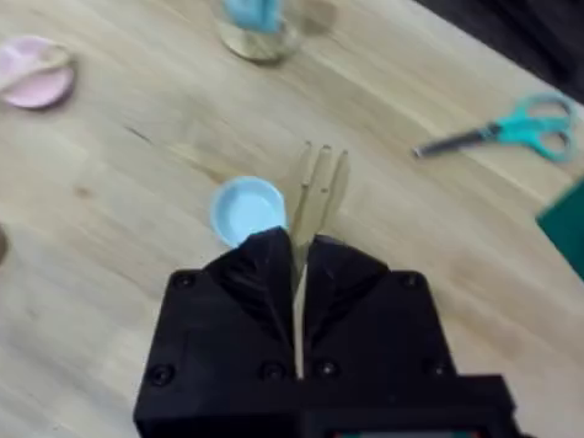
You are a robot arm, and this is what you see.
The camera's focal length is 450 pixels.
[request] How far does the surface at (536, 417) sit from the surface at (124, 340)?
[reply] About 44.2 cm, straight-line.
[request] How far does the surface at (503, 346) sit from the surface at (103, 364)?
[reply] About 42.0 cm, straight-line.
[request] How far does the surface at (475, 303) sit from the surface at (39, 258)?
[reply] About 46.1 cm, straight-line.
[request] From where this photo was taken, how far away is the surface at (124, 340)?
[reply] The surface at (124, 340) sits about 45.4 cm away.
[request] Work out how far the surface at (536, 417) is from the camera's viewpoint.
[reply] Depth: 48.4 cm.
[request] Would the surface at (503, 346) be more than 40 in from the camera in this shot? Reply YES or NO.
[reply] NO
